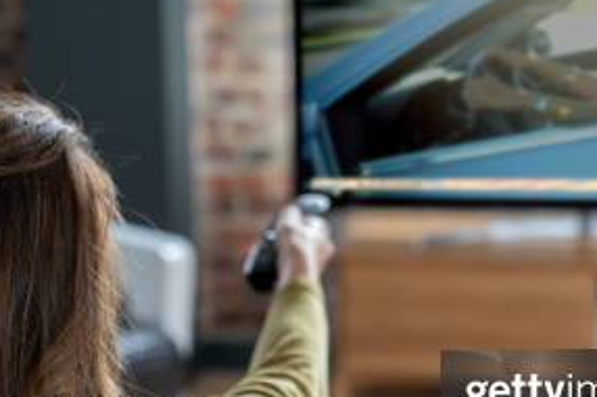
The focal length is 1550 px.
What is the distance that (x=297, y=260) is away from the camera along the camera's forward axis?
1565 mm

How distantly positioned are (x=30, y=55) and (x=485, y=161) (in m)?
2.48

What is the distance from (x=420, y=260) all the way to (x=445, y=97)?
1941mm

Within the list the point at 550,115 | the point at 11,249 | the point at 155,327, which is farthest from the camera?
the point at 155,327

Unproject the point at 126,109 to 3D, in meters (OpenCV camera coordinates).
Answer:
(-0.45, -0.23, 4.07)

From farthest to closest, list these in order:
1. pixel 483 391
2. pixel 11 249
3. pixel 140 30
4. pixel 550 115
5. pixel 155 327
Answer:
pixel 140 30 > pixel 155 327 > pixel 550 115 > pixel 483 391 > pixel 11 249

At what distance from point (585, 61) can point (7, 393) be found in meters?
0.92

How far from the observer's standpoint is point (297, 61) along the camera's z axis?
1.85 meters

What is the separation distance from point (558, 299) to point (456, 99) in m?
1.95

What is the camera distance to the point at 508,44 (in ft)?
5.92

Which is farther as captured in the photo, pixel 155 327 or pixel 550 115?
pixel 155 327

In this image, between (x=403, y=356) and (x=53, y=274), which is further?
(x=403, y=356)

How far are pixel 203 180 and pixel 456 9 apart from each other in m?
2.50

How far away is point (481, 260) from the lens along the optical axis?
369cm

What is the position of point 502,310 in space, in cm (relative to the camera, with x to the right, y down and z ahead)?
(49, 27, 372)

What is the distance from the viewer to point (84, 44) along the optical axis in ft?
13.4

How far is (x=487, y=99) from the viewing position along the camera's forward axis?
1820mm

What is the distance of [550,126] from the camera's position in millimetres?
1827

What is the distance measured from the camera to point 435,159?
1.85 meters

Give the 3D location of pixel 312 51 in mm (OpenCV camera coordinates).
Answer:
(16, -175, 1851)

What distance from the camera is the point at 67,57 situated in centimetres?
409

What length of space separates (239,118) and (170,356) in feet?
3.72

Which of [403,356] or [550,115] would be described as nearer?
[550,115]
